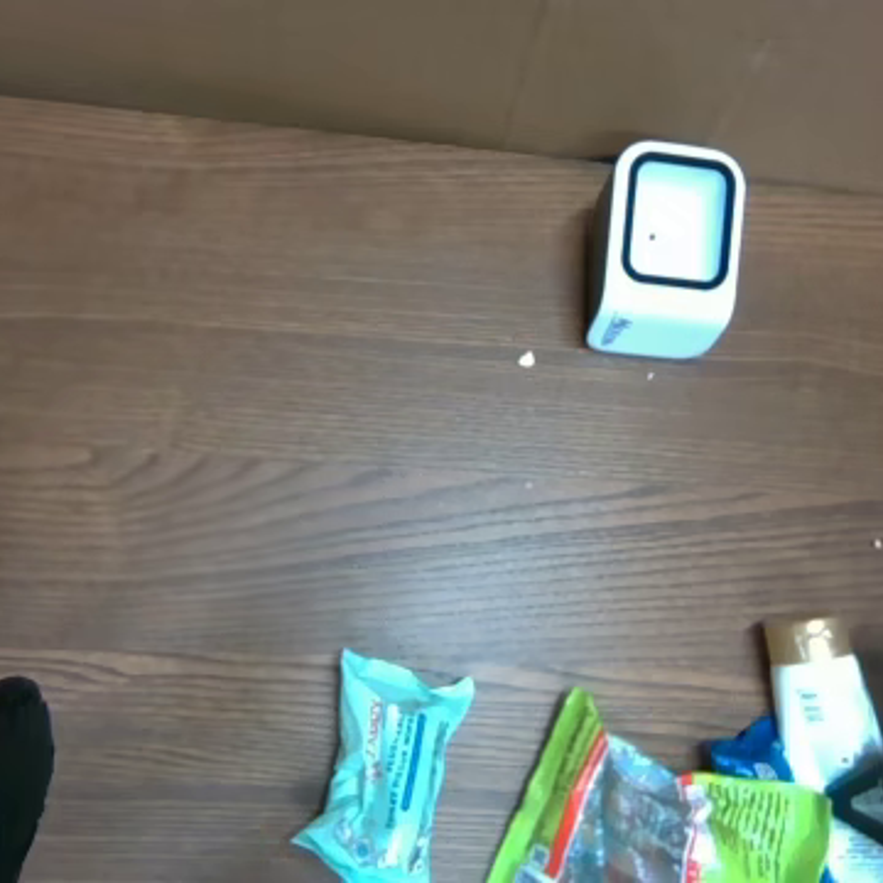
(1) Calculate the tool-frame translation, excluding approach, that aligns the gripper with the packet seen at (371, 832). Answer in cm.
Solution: left by 4.6, then down by 29.7
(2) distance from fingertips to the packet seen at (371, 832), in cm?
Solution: 37.0
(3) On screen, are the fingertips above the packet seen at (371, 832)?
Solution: yes
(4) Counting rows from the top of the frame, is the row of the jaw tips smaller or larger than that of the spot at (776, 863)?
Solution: smaller
